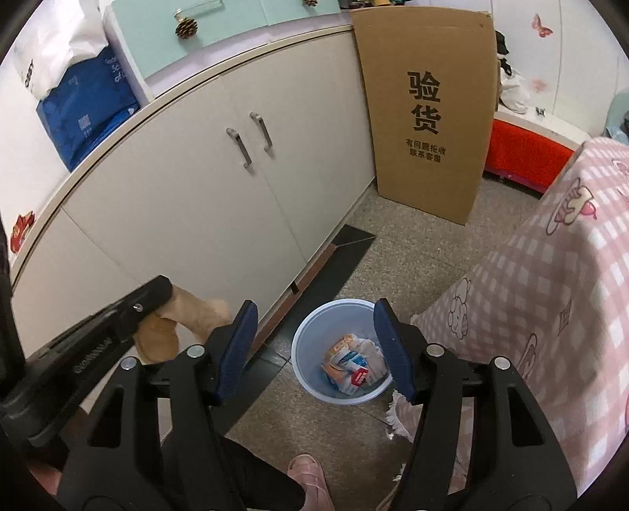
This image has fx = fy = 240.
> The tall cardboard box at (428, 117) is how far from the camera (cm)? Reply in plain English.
The estimated depth of the tall cardboard box at (428, 117) from the camera is 66.1 cm.
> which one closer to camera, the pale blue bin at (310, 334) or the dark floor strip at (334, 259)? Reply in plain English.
Depth-wise, of the pale blue bin at (310, 334) and the dark floor strip at (334, 259), the nearer is the pale blue bin.
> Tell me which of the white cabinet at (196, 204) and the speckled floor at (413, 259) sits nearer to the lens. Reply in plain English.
Checking the white cabinet at (196, 204) against the speckled floor at (413, 259), the one with less depth is the white cabinet.
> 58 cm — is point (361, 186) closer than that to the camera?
no
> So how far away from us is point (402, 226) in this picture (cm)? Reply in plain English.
Point (402, 226) is at a depth of 96.8 cm.
